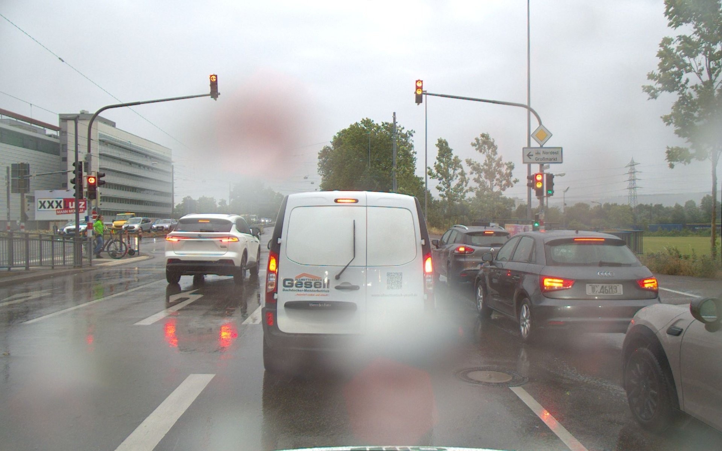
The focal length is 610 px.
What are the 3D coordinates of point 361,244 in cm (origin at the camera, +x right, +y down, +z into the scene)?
(-5, 20, 576)

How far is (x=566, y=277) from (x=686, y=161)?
12510 millimetres

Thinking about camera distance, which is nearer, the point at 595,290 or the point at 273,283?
the point at 273,283

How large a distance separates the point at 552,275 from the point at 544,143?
16698mm

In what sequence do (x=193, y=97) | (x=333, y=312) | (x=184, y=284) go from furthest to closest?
(x=193, y=97) > (x=184, y=284) > (x=333, y=312)

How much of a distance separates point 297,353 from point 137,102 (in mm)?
19713

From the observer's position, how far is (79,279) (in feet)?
63.1

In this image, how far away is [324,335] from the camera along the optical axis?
18.6 ft

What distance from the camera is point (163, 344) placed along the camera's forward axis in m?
13.8

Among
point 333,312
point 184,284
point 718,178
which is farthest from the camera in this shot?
point 718,178

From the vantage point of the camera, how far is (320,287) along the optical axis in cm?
572

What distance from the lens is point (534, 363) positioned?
7.35 meters

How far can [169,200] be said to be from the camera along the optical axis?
1411cm

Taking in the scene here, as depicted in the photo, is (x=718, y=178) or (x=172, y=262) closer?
(x=172, y=262)

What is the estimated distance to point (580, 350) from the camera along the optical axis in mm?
7181

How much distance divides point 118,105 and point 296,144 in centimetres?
1928

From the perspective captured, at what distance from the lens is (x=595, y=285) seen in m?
7.28

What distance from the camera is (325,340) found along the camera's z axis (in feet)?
18.6

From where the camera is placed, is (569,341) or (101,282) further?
(101,282)

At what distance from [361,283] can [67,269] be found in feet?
50.1

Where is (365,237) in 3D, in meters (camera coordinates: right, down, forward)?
(-0.01, 0.14, 5.75)

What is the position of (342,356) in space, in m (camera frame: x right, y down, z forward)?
(-0.23, 1.20, 5.67)

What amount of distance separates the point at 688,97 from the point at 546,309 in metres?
12.6
